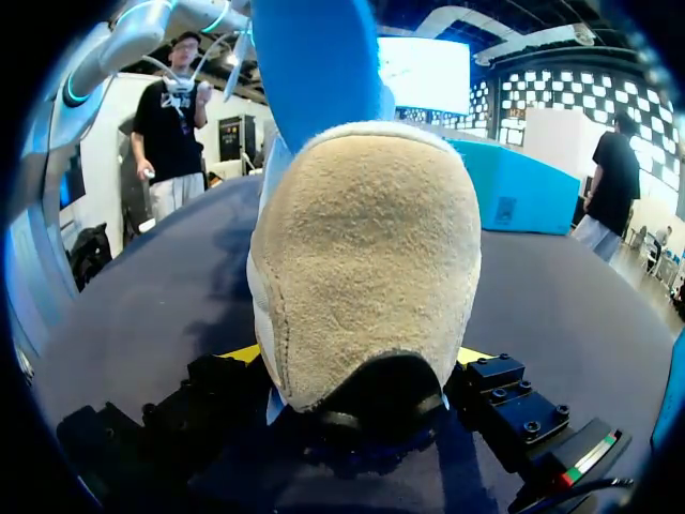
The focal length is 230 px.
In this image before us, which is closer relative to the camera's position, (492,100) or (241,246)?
(241,246)

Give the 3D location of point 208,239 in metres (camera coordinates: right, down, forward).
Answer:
(-0.211, -0.034, 0.268)

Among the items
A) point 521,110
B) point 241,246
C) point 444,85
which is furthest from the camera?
point 521,110

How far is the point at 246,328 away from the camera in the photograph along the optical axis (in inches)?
5.65

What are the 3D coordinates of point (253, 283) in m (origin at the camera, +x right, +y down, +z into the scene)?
(-0.033, 0.006, 0.066)

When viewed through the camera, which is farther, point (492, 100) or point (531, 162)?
point (492, 100)

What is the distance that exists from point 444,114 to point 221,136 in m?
4.759

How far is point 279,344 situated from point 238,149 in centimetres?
530.4

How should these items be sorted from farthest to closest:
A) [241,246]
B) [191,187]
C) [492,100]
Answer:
[492,100] → [191,187] → [241,246]

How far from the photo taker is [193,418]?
0.041m

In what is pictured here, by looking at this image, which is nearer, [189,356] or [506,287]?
[189,356]

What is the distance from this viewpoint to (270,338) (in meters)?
0.062

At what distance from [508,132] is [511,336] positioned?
7.112 metres

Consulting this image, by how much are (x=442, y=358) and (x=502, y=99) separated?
7.555 meters

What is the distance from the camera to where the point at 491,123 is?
184.79 inches

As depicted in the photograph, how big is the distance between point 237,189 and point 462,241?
64.0cm

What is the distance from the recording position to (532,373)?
0.107m

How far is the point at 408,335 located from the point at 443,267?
0.022 metres

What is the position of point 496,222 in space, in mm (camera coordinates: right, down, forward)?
(232, -69, 322)

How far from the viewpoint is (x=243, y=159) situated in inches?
146.62

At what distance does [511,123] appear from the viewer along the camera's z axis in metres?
4.342

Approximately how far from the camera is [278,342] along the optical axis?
60 mm

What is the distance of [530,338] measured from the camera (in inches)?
5.28
